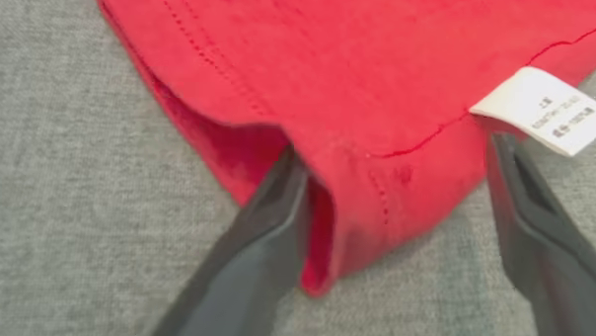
How long would a straight line from the spot at pixel x=130, y=322 to the spot at pixel x=482, y=67 be? Answer in centimetres. Leave out the unit.
=> 11.0
need distance the spot at pixel x=345, y=280 to the spot at pixel x=38, y=85
Answer in centimetres. Leave out the unit.
=> 8.3
Camera distance of the spot at pixel x=449, y=234? Answer in centimetres. Leave out the unit.
=> 11.4
How do the spot at pixel x=345, y=280 and the spot at pixel x=482, y=67 compare, which is closer to the camera?
=> spot at pixel x=345, y=280
How far away from the viewer does the spot at pixel x=456, y=226 sit? Answer in centimetres. Leave out the unit.
=> 11.5
